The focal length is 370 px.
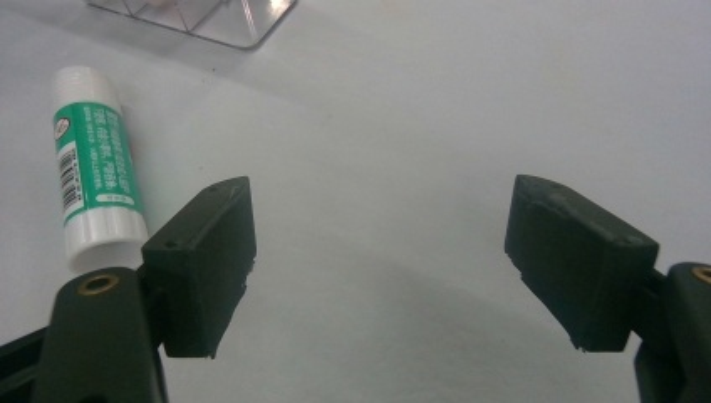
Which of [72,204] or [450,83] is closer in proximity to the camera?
[72,204]

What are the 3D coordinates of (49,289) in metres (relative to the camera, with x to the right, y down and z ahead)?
(-0.115, 0.033, 0.137)

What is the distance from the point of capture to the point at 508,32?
20.9 cm

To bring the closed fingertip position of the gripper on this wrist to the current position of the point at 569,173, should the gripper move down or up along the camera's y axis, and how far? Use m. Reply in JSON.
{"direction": "up", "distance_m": 0.021}

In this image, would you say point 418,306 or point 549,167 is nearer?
point 418,306

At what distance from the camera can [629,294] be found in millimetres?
71

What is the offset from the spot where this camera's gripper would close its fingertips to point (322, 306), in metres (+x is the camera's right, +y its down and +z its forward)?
(-0.020, 0.030, 0.020)

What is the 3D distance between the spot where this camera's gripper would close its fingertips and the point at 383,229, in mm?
35

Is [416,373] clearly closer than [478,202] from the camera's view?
Yes

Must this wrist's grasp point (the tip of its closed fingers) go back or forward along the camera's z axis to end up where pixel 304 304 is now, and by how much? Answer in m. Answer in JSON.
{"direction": "forward", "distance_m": 0.021}

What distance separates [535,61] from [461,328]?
152 mm

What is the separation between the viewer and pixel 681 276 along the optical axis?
0.066m

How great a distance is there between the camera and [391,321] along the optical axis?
129 millimetres

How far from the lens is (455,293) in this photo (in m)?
0.134

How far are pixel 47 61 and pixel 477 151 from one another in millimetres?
237

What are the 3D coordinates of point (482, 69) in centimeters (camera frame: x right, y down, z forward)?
(6.8, -7.1, 19.4)

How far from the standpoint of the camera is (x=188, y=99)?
18.6 cm

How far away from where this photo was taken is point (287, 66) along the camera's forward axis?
0.197 meters

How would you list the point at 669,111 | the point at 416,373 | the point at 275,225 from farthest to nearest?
the point at 669,111 → the point at 275,225 → the point at 416,373

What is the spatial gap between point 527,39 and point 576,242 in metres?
0.173

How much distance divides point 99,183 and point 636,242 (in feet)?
0.523

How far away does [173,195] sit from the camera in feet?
0.514

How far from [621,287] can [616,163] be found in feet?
0.387

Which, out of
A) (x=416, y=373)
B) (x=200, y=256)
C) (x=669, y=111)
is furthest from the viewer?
(x=669, y=111)

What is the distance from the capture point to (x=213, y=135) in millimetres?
173

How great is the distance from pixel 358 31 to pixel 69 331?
202 mm

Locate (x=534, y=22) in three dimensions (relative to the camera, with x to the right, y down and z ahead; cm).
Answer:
(10.6, -10.6, 21.3)
